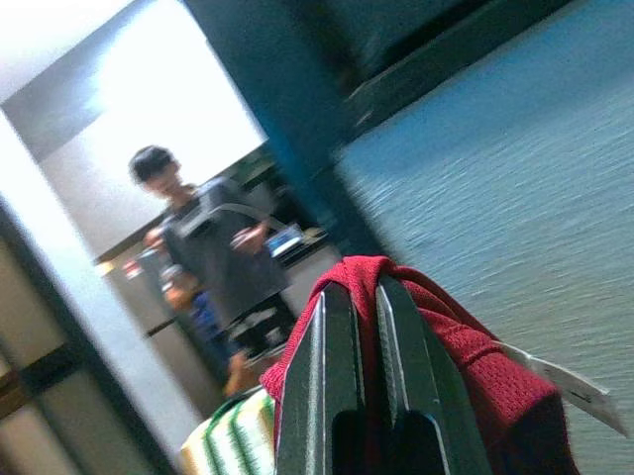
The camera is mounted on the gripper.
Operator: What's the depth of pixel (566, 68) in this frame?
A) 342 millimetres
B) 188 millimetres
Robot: B)
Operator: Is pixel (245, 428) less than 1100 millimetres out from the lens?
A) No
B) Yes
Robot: B)
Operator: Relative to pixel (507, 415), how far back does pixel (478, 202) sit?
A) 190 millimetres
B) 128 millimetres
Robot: B)
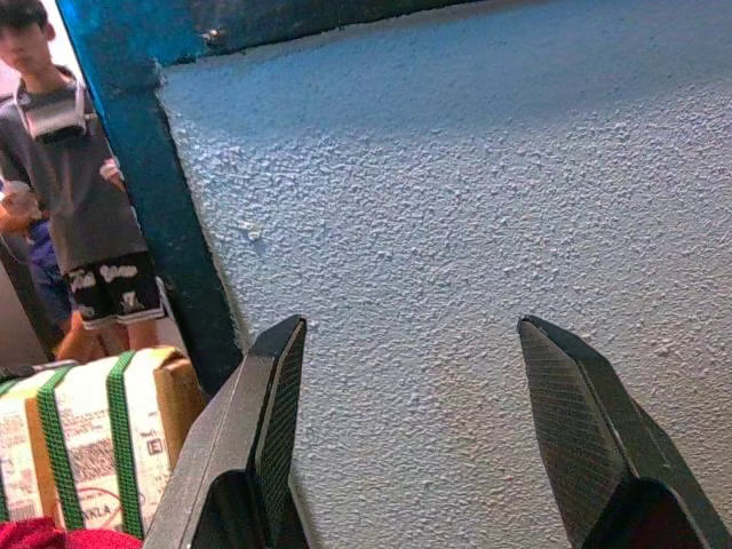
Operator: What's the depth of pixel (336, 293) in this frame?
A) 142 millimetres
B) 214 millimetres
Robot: B)
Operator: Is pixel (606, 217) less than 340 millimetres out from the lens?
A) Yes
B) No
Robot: A)
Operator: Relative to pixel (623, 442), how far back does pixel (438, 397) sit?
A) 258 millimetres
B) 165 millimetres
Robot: B)
